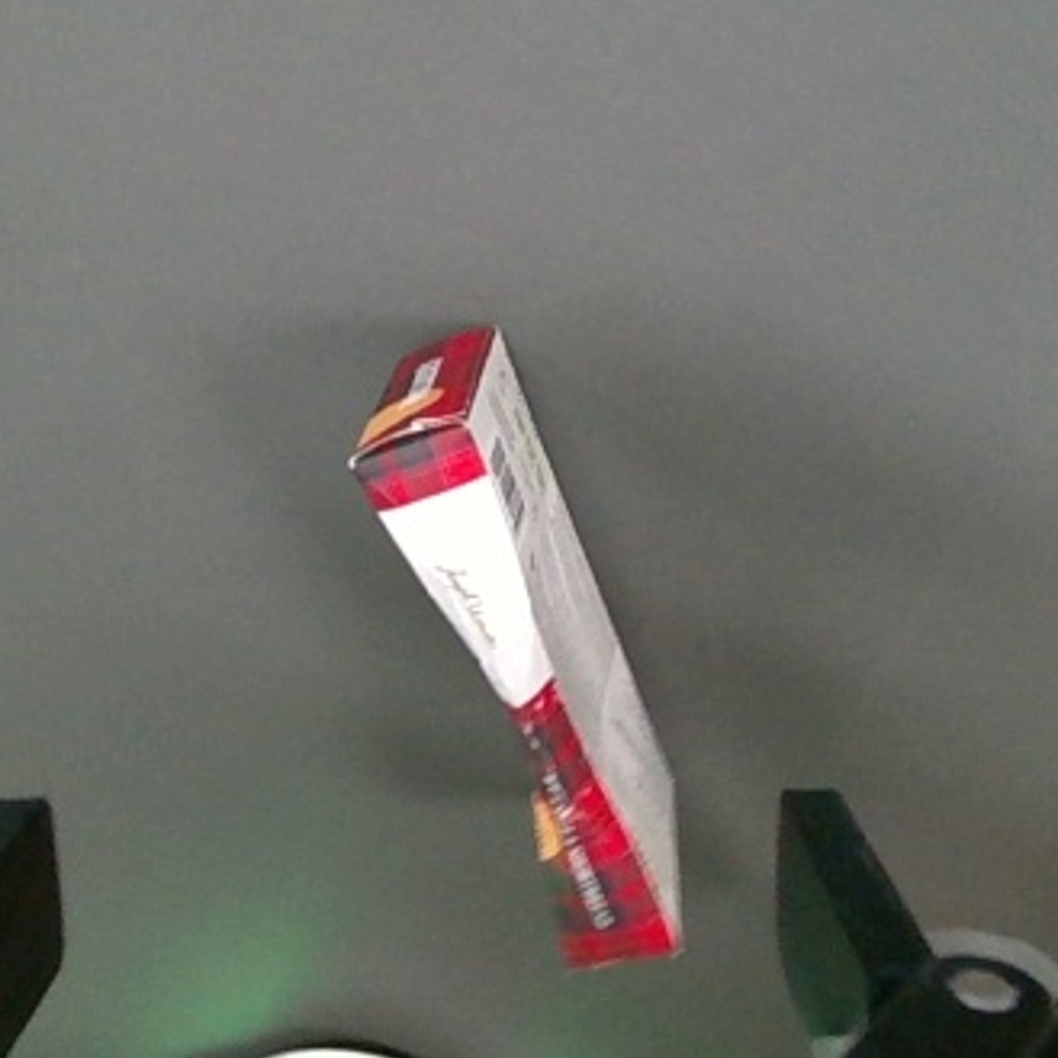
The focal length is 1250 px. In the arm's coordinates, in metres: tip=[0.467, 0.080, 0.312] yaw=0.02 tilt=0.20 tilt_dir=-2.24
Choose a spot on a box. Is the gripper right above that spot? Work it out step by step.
Box: pixel (451, 471)
Where the gripper would land: (572, 285)
Error right in the image ≈ -0.030 m
Error up in the image ≈ -0.036 m
Image right, in the arm's axes = (cos(yaw), sin(yaw)) = (cos(0.02), sin(0.02)) = (1.000, 0.020)
Image up, in the arm's axes = (-sin(yaw), cos(yaw)) = (-0.020, 1.000)
Move = error right × image right + error up × image up = -0.030 × (1.000, 0.020) + (-0.036) × (-0.020, 1.000) = (-0.029, -0.037) m
New position = tip + move = (0.467, 0.080) + (-0.029, -0.037) = (0.438, 0.043) m
Distance to move = √((-0.029)² + (-0.037)²) = 0.047 m
Lined up (within 0.02 m)? 0.047 ≥ 0.02, so no
